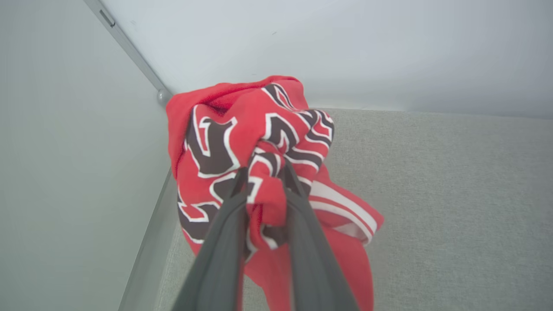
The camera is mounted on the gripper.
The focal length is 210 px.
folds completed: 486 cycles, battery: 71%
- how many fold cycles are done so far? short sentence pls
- 486 fold cycles have been completed.
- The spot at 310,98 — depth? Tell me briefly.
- 54.4 centimetres from the camera.
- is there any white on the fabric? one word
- Yes
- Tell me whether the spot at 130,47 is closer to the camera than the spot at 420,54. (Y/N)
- N
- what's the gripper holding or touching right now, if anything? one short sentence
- The gripper looks to be pinching a fold of red, black and white fabric.
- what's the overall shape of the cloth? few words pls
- Irregular, crumpled bundle
